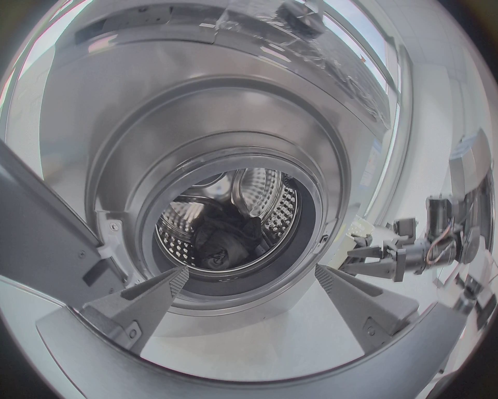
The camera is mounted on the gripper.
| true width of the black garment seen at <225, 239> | 25 centimetres. |
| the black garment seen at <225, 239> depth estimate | 40 centimetres. |
